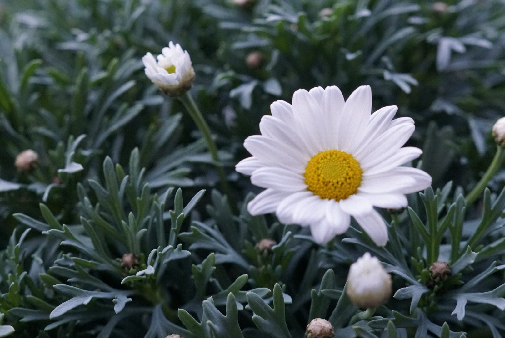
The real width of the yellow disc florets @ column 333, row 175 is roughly 0.014 meters.
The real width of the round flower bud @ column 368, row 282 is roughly 0.009 meters.
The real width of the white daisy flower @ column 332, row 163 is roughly 0.046 meters.
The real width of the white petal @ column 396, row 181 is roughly 0.006 meters.
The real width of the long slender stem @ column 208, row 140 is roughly 0.002 meters.
